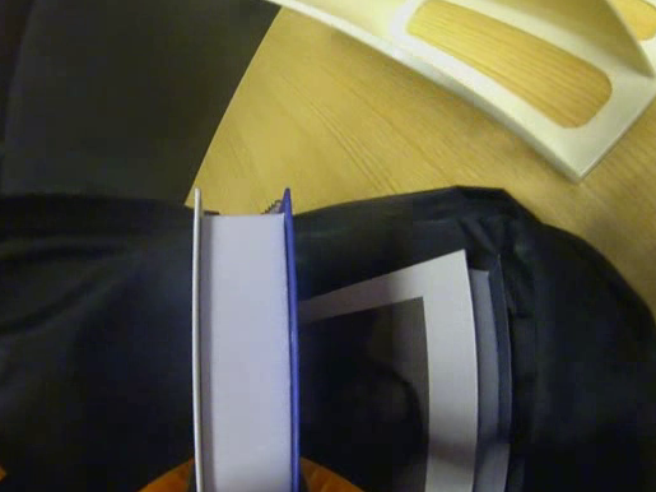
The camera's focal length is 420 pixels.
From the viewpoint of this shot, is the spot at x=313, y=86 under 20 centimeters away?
no

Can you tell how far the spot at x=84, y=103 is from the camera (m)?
0.443 meters

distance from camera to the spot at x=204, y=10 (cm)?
42.8 centimeters

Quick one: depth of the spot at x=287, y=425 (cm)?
11.3 centimeters

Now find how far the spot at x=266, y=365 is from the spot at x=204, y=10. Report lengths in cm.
51.1 centimeters

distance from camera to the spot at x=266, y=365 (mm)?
119 millimeters

